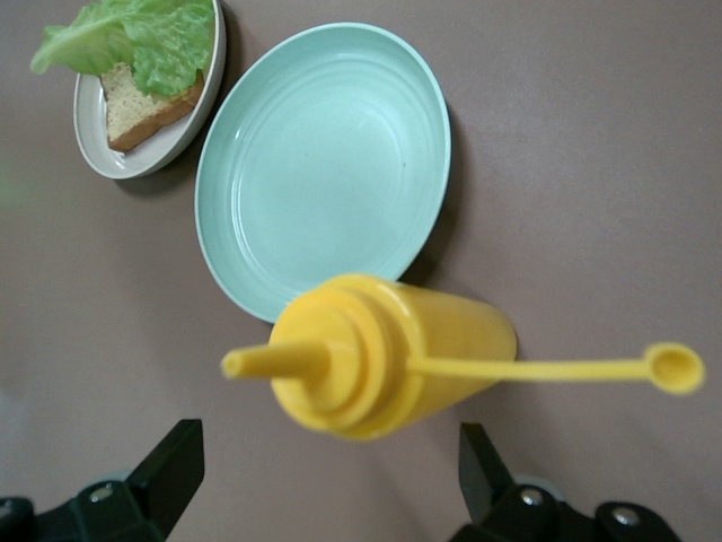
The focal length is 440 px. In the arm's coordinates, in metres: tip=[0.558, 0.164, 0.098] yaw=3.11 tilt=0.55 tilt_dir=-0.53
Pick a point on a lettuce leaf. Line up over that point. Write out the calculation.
Lettuce leaf: pixel (161, 38)
Spot straight below the gripper: (428, 395)
Gap right in the image: about -0.204 m
Gap up in the image: about 0.277 m
Image right, in the arm's axes = (cos(yaw), sin(yaw)) = (cos(3.11), sin(3.11)) = (-1.000, 0.032)
Image up, in the arm's axes = (-sin(yaw), cos(yaw)) = (-0.032, -1.000)
Move = gap right * image right + gap up * image up = -0.204 * (-1.000, 0.032) + 0.277 * (-0.032, -1.000) = (0.195, -0.284) m
Goal = tip + move = (0.558, 0.164) + (0.195, -0.284) = (0.753, -0.120) m
Length of the move = sqrt(0.195^2 + (-0.284)^2) = 0.345 m
Lined up to begin with (within 0.02 m)? 0.345 >= 0.02, so no
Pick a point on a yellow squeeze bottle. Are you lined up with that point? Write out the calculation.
Yellow squeeze bottle: pixel (367, 355)
Spot straight below the gripper: (428, 395)
Gap right in the image: about 0.038 m, after correcting for the viewing angle (in raw pixels, the point is left of the landing spot)
Gap up in the image: about 0.031 m
Image right, in the arm's axes = (cos(yaw), sin(yaw)) = (cos(3.11), sin(3.11)) = (-1.000, 0.032)
Image up, in the arm's axes = (-sin(yaw), cos(yaw)) = (-0.032, -1.000)
Move = gap right * image right + gap up * image up = 0.038 * (-1.000, 0.032) + 0.031 * (-0.032, -1.000) = (-0.039, -0.030) m
Goal = tip + move = (0.558, 0.164) + (-0.039, -0.030) = (0.519, 0.134) m
Length of the move = sqrt((-0.039)^2 + (-0.030)^2) = 0.049 m
Lined up (within 0.02 m)? 0.049 >= 0.02, so no
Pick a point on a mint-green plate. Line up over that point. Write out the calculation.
Mint-green plate: pixel (327, 153)
Spot straight below the gripper: (428, 395)
Gap right in the image: about -0.065 m
Gap up in the image: about 0.160 m
Image right, in the arm's axes = (cos(yaw), sin(yaw)) = (cos(3.11), sin(3.11)) = (-1.000, 0.032)
Image up, in the arm's axes = (-sin(yaw), cos(yaw)) = (-0.032, -1.000)
Move = gap right * image right + gap up * image up = -0.065 * (-1.000, 0.032) + 0.160 * (-0.032, -1.000) = (0.060, -0.162) m
Goal = tip + move = (0.558, 0.164) + (0.060, -0.162) = (0.618, 0.002) m
Length of the move = sqrt(0.060^2 + (-0.162)^2) = 0.173 m
Lined up to begin with (within 0.02 m)? 0.173 >= 0.02, so no
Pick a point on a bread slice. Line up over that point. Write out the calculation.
Bread slice: pixel (137, 115)
Spot straight below the gripper: (428, 395)
Gap right in the image: about -0.257 m
Gap up in the image: about 0.232 m
Image right, in the arm's axes = (cos(yaw), sin(yaw)) = (cos(3.11), sin(3.11)) = (-1.000, 0.032)
Image up, in the arm's axes = (-sin(yaw), cos(yaw)) = (-0.032, -1.000)
Move = gap right * image right + gap up * image up = -0.257 * (-1.000, 0.032) + 0.232 * (-0.032, -1.000) = (0.250, -0.240) m
Goal = tip + move = (0.558, 0.164) + (0.250, -0.240) = (0.808, -0.076) m
Length of the move = sqrt(0.250^2 + (-0.240)^2) = 0.347 m
Lined up to begin with (within 0.02 m)? 0.347 >= 0.02, so no
